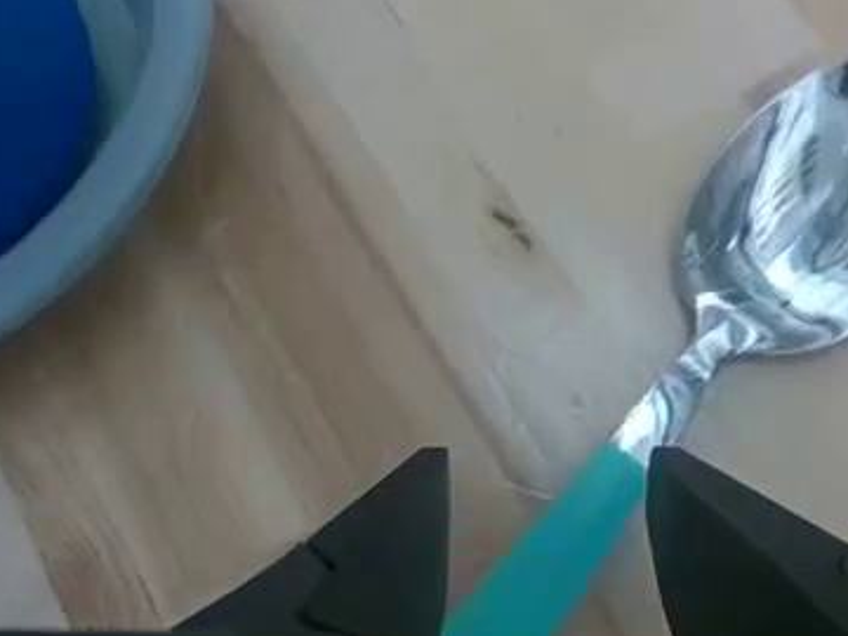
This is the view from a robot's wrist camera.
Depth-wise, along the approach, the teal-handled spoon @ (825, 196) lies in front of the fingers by 4.1 cm.
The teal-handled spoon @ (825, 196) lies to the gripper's right.
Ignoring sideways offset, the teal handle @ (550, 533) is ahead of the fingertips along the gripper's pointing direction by 0.8 cm.
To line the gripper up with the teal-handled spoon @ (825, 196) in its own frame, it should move 5.2 cm right and 3.2 cm up.
